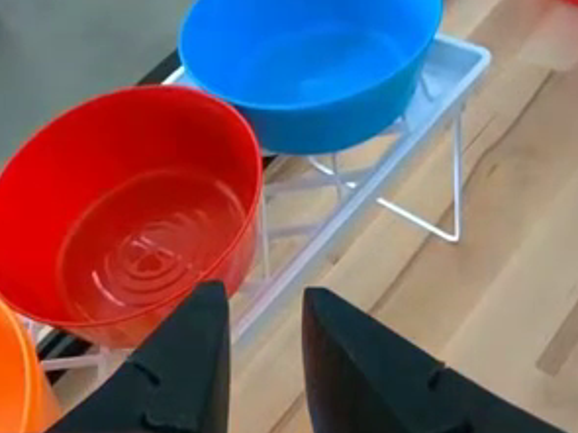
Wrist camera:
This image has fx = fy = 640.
camera range to the surface at 112,147 (m): 0.286
sensor-to-surface at 433,155 distance (m): 0.477
the surface at 110,32 rearward offset from the surface at 169,353 (m): 2.073
point-to-point distance the surface at 110,32–the surface at 169,353 (m): 2.260
the surface at 510,167 distance from lens (m): 0.460
